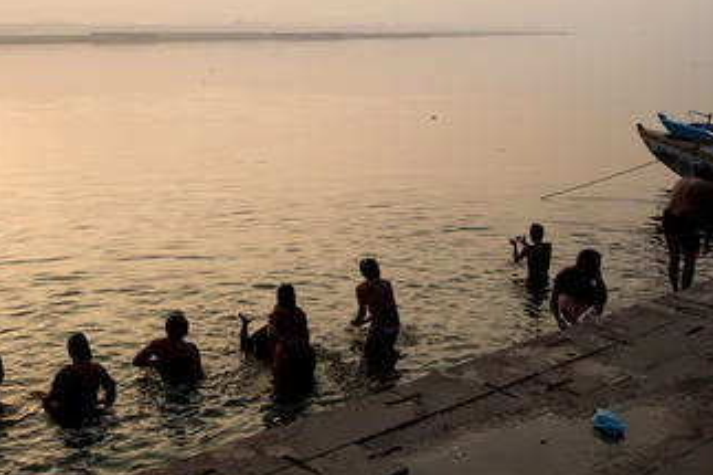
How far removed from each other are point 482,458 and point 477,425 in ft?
1.91

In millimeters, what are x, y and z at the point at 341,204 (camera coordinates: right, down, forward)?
(-452, -952, 25419)

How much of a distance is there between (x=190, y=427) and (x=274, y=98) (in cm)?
5941

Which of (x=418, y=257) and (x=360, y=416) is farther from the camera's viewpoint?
(x=418, y=257)

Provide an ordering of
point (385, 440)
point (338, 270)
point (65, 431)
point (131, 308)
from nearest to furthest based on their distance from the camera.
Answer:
point (385, 440) < point (65, 431) < point (131, 308) < point (338, 270)

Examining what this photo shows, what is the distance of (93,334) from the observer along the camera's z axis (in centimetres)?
1361

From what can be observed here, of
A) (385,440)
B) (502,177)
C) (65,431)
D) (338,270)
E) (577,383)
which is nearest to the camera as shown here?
(385,440)

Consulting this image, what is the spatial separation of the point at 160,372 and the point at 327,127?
1438 inches

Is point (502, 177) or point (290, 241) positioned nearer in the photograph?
point (290, 241)

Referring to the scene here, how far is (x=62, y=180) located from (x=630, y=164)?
21173 millimetres

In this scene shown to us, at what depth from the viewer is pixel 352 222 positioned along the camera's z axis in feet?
74.8

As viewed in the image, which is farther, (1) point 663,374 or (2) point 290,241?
(2) point 290,241

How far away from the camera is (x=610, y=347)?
373 inches

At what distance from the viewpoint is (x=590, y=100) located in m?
65.8

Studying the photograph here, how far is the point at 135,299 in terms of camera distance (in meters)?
15.6

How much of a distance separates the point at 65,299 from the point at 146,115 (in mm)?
39154

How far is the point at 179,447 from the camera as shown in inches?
385

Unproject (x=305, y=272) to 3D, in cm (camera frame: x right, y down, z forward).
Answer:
(-100, 68, 1759)

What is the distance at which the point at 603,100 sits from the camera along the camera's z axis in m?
66.1

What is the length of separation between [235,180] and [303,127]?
18145mm

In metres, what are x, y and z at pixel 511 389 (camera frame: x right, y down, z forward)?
(1.38, 1.36, 8.30)

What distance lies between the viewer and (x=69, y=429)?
397 inches

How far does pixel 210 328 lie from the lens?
14075mm
